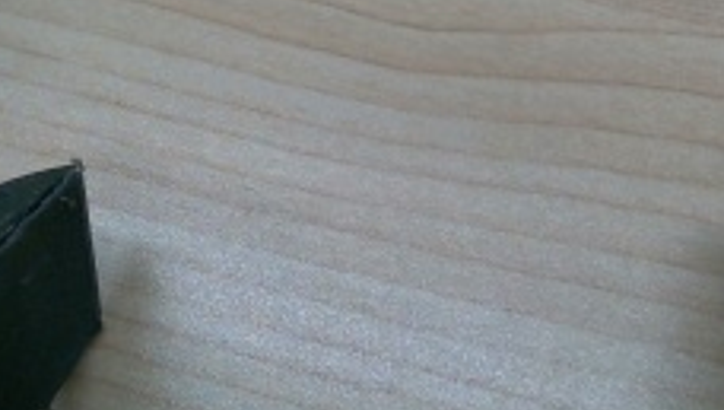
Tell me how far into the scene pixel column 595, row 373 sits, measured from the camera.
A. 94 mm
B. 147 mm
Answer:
A
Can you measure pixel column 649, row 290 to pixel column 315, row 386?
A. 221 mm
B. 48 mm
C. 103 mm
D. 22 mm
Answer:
B
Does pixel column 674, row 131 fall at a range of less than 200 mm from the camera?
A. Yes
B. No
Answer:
A
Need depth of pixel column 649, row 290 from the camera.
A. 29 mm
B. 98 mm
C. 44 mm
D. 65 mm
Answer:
B
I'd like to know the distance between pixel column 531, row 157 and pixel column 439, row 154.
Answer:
14 mm
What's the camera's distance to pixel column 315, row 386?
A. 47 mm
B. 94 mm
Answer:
B
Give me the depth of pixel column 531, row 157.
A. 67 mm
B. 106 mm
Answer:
B
